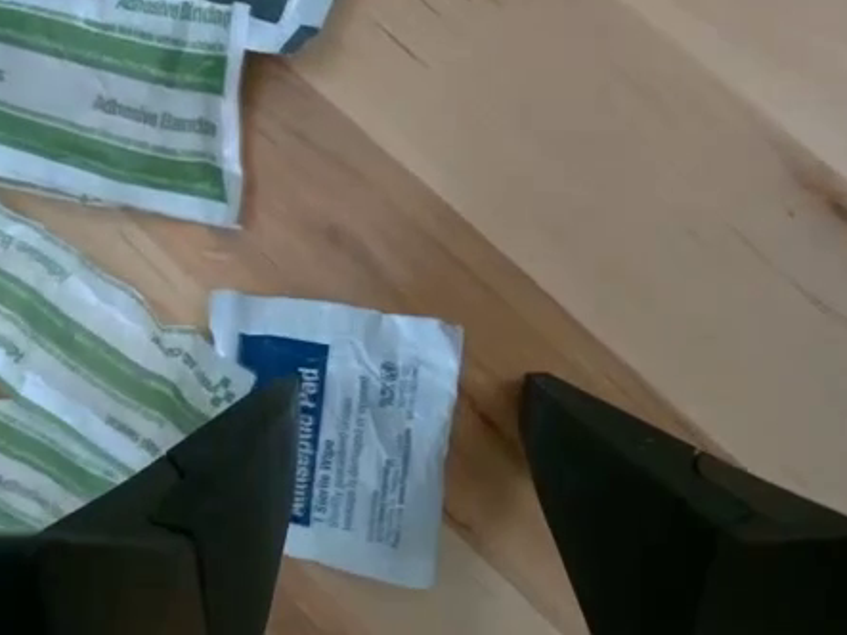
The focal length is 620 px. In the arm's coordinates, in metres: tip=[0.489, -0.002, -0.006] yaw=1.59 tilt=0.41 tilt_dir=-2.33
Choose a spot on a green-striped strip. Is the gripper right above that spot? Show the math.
Green-striped strip: pixel (178, 69)
Spot straight below the gripper: (425, 390)
Offset right in the picture ≈ -0.046 m
Offset up in the picture ≈ 0.058 m
Picture right, in the arm's axes = (cos(yaw), sin(yaw)) = (cos(1.59), sin(1.59)) = (-0.019, 1.000)
Picture up, in the arm's axes = (-sin(yaw), cos(yaw)) = (-1.000, -0.019)
Move = offset right × picture right + offset up × picture up = -0.046 × (-0.019, 1.000) + 0.058 × (-1.000, -0.019) = (-0.057, -0.047) m
Target = tip + move = (0.489, -0.002) + (-0.057, -0.047) = (0.432, -0.049) m
Length of the move = √((-0.057)² + (-0.047)²) = 0.074 m
Lined up (within 0.02 m)? 0.074 ≥ 0.02, so no
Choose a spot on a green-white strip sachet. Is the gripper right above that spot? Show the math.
Green-white strip sachet: pixel (67, 87)
Spot straight below the gripper: (425, 390)
Offset right in the picture ≈ -0.070 m
Offset up in the picture ≈ 0.056 m
Picture right, in the arm's axes = (cos(yaw), sin(yaw)) = (cos(1.59), sin(1.59)) = (-0.019, 1.000)
Picture up, in the arm's axes = (-sin(yaw), cos(yaw)) = (-1.000, -0.019)
Move = offset right × picture right + offset up × picture up = -0.070 × (-0.019, 1.000) + 0.056 × (-1.000, -0.019) = (-0.055, -0.071) m
Target = tip + move = (0.489, -0.002) + (-0.055, -0.071) = (0.434, -0.073) m
Length of the move = √((-0.055)² + (-0.071)²) = 0.090 m
Lined up (within 0.02 m)? 0.090 ≥ 0.02, so no
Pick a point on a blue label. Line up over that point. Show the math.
Blue label: pixel (276, 356)
Spot straight below the gripper: (425, 390)
Offset right in the picture ≈ -0.029 m
Offset up in the picture ≈ 0.005 m
Picture right, in the arm's axes = (cos(yaw), sin(yaw)) = (cos(1.59), sin(1.59)) = (-0.019, 1.000)
Picture up, in the arm's axes = (-sin(yaw), cos(yaw)) = (-1.000, -0.019)
Move = offset right × picture right + offset up × picture up = -0.029 × (-0.019, 1.000) + 0.005 × (-1.000, -0.019) = (-0.004, -0.029) m
Target = tip + move = (0.489, -0.002) + (-0.004, -0.029) = (0.485, -0.031) m
Length of the move = √((-0.004)² + (-0.029)²) = 0.029 m
Lined up before the move (within 0.02 m)? 0.029 ≥ 0.02, so no
